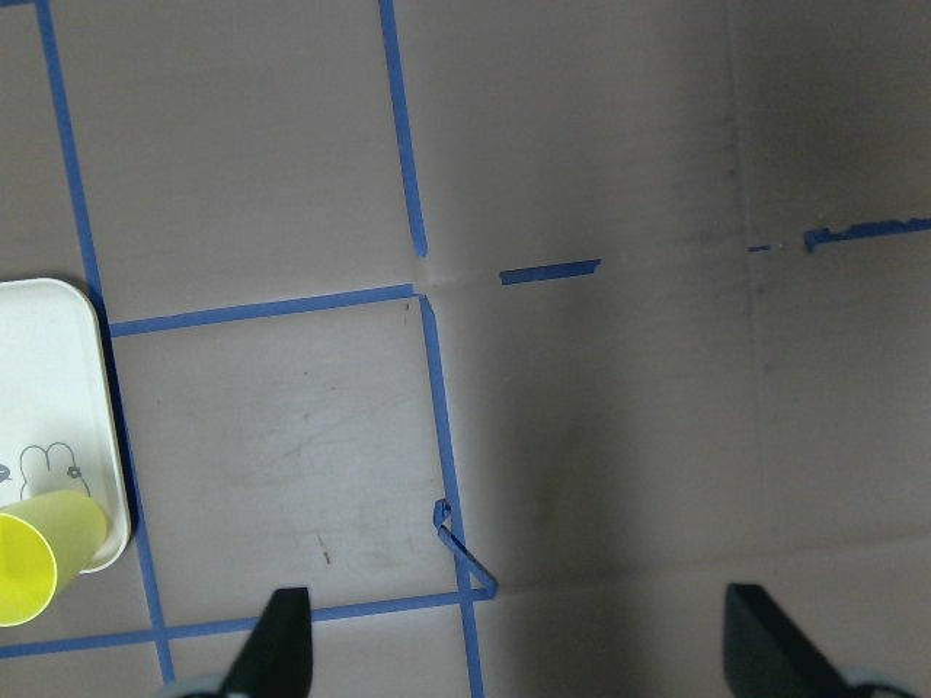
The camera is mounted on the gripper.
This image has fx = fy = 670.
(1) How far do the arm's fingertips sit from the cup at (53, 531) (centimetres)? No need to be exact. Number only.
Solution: 41
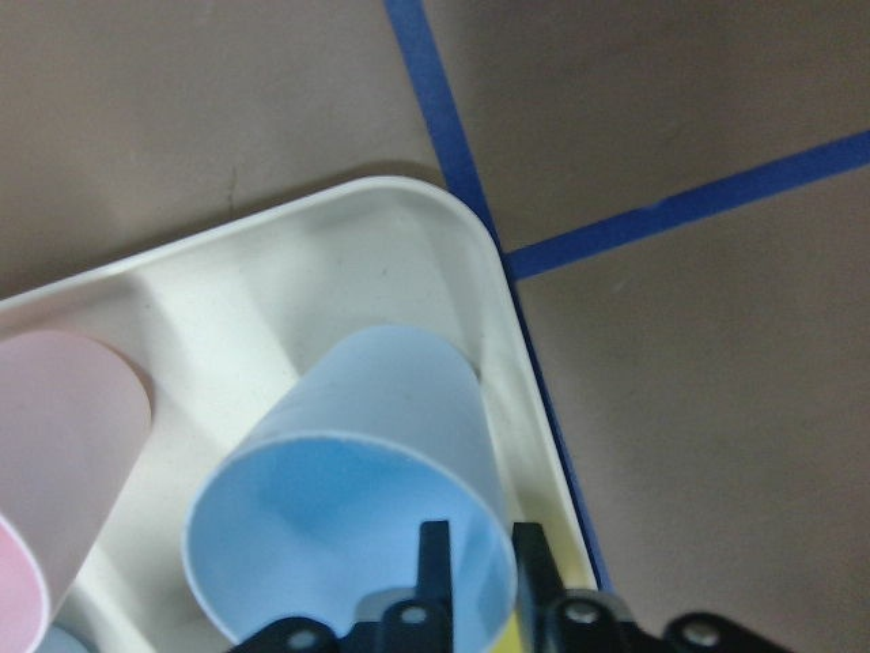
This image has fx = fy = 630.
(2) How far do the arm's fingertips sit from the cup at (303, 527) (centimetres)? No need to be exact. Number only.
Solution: 5
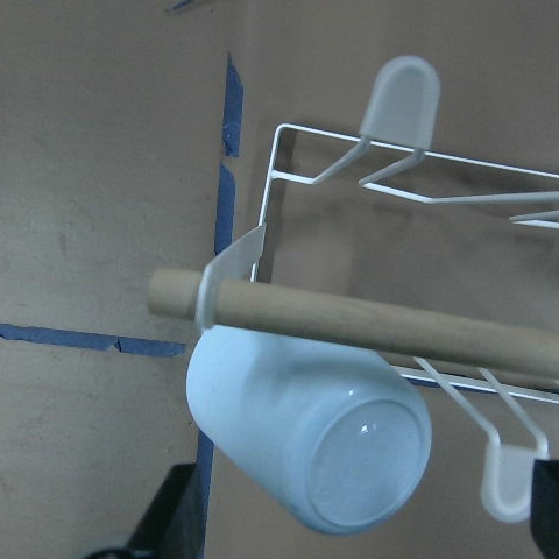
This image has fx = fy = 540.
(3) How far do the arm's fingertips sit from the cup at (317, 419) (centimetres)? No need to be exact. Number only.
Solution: 2
